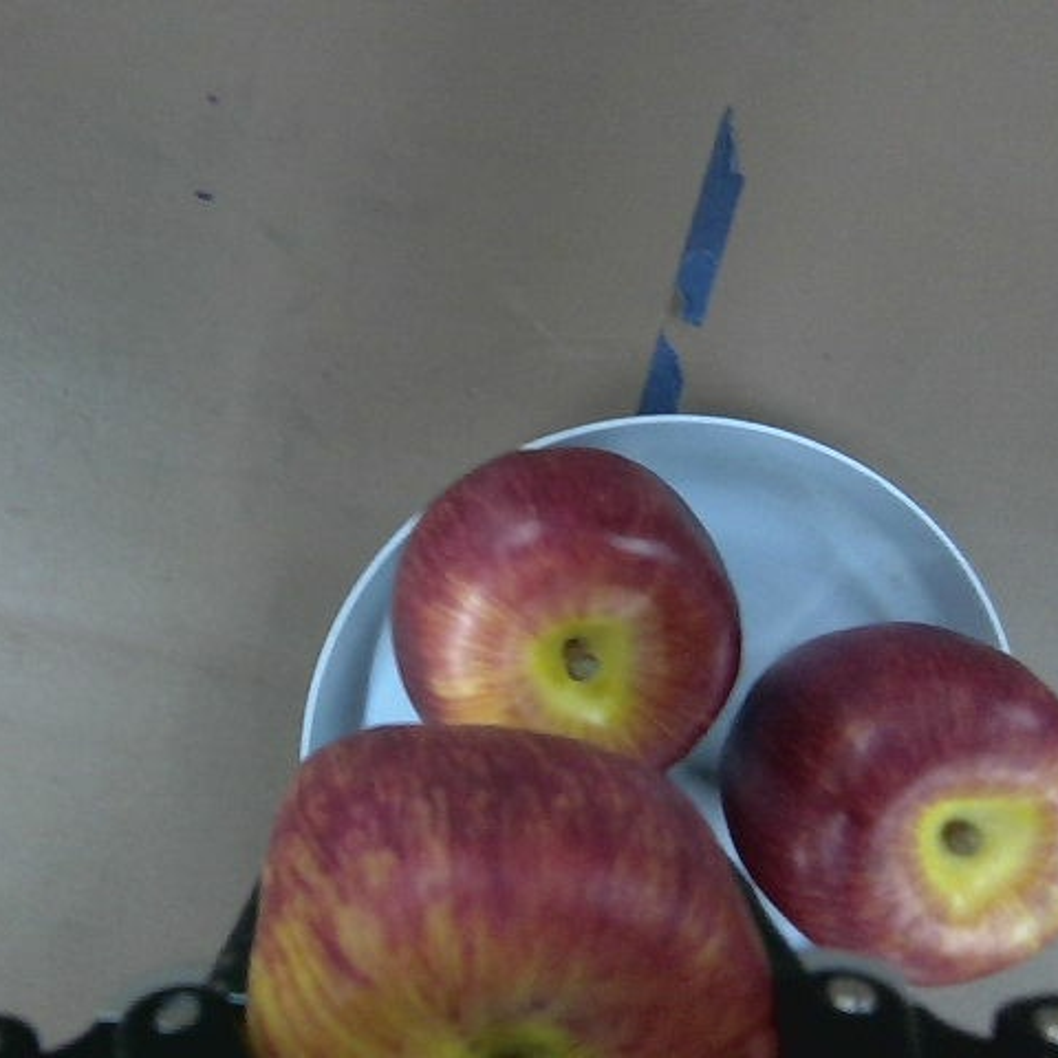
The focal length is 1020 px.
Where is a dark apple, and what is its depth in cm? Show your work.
Pixel: (565, 605)
Edges: (401, 564), (739, 629)
Apparent span = √((739 − 401)² + (629 − 564)²) = 344 px
Real span ≈ 7.1 cm
Distance = focal length × real span / apparent span = 1020 × 7.1 / 344 = 21.1 cm
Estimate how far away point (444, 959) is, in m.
0.111
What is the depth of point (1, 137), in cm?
26.1
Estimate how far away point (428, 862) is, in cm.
11.6
